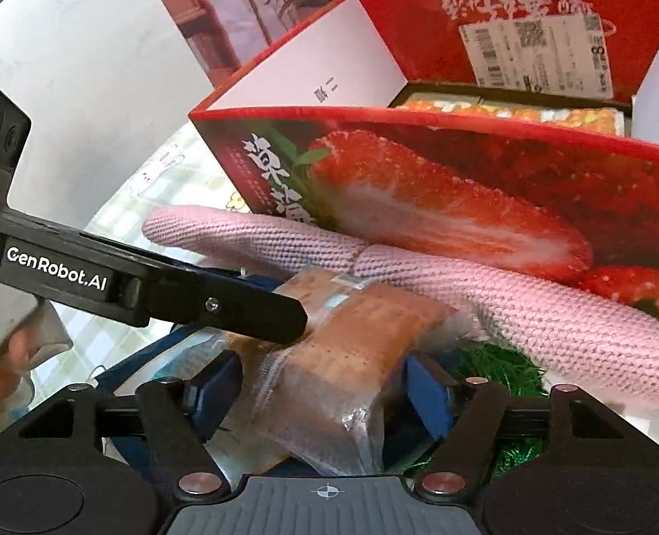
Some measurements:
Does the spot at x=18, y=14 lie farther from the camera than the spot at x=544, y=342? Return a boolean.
True
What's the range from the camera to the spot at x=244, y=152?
254 mm.
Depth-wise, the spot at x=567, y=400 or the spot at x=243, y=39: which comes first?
The spot at x=567, y=400.
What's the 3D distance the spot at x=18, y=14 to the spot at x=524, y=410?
1352 mm.
